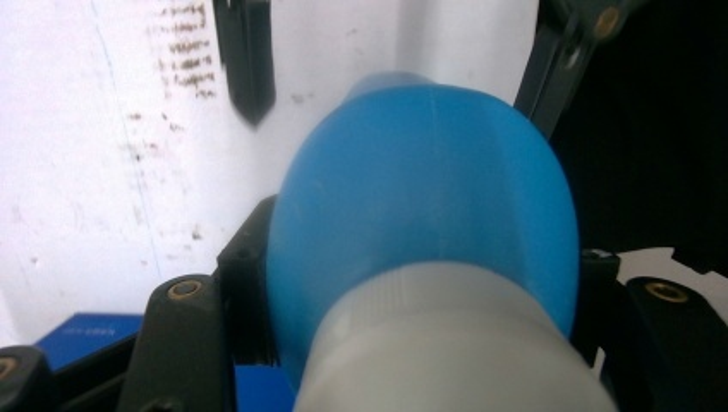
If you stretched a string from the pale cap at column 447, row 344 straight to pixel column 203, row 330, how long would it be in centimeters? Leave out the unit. 4.0
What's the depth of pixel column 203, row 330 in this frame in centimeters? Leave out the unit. 6.2
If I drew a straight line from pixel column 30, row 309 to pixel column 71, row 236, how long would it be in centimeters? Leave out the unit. 9.9
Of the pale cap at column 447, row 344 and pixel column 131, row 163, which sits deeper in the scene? pixel column 131, row 163
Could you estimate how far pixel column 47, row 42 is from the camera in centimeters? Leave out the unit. 26.4
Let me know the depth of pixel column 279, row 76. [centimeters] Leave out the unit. 26.4
